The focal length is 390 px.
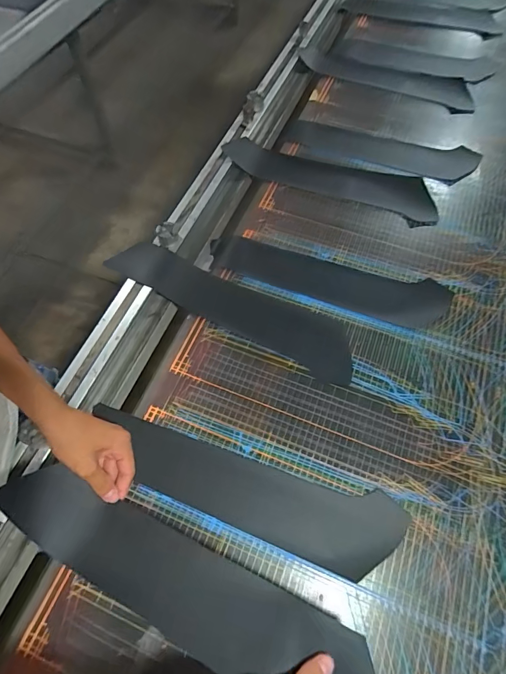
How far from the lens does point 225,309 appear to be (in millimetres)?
670

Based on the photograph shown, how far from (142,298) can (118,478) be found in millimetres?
303

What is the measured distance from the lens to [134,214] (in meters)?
1.73

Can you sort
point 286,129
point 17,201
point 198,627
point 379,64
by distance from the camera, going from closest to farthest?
1. point 198,627
2. point 286,129
3. point 379,64
4. point 17,201

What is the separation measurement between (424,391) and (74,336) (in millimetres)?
1305

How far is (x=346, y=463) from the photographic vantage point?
561mm

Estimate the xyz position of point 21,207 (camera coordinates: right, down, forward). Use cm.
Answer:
(-104.7, -58.6, 174.0)

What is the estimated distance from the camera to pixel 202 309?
0.67m

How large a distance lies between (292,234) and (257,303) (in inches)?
7.29

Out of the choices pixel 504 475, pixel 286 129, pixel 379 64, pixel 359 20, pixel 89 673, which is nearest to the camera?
pixel 89 673

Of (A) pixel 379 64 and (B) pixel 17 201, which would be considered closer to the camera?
(A) pixel 379 64

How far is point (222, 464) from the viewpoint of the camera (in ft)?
1.83

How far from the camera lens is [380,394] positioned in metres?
0.62

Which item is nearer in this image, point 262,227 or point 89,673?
point 89,673

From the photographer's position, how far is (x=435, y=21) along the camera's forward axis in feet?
4.62

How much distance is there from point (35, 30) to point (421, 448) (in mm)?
1555

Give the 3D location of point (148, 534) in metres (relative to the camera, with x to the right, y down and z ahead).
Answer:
(-0.117, 0.222, 0.432)

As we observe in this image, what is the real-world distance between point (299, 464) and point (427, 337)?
0.32 m

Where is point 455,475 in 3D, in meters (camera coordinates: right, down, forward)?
(0.292, 0.201, 0.557)

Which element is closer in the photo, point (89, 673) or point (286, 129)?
point (89, 673)

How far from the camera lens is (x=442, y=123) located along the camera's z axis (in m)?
1.02

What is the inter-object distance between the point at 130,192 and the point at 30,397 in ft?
5.52

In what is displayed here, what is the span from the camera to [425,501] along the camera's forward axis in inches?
21.19
